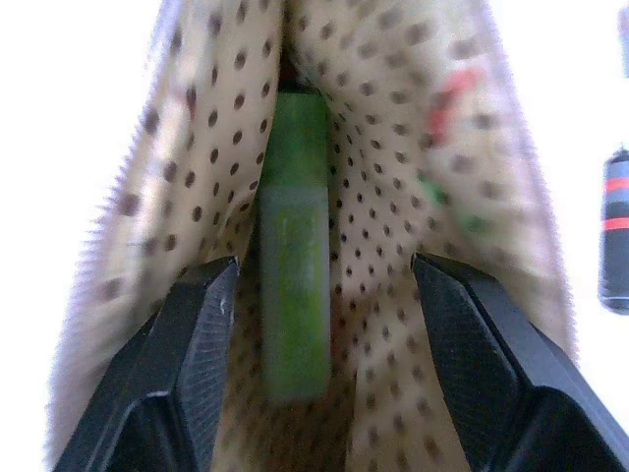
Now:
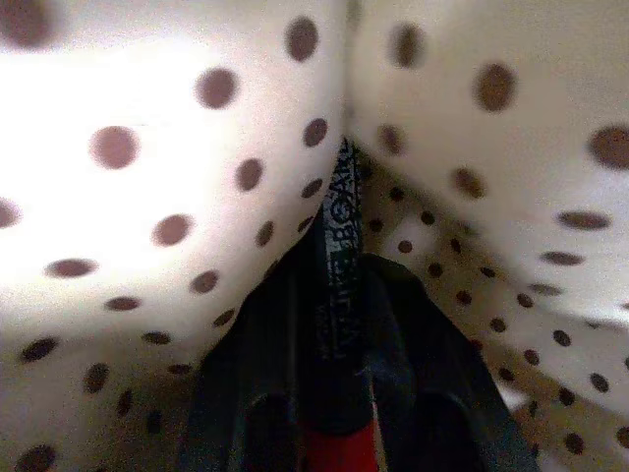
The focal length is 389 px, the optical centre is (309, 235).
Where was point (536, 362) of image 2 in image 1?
[373, 270]
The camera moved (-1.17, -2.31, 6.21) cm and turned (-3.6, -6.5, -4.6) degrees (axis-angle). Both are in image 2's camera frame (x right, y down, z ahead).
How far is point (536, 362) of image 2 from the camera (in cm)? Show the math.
Match in image 1: (373, 270)
Lens distortion: small
Without the rotation = (373, 270) rotated by (3.6, 6.5, 4.6) degrees = (417, 253)
Disparity in x = 417 - 536 = -119 px
Pixels from centre = 417 - 309 = 108 px
Depth = (focal length * move right - pixels from centre * move ahead) / disparity = (389 * (-1.17) - 108 * 6.21) / (-119) = (-455.13 - 670.68) / (-119) = -1125.81 / (-119) = 9.5 cm
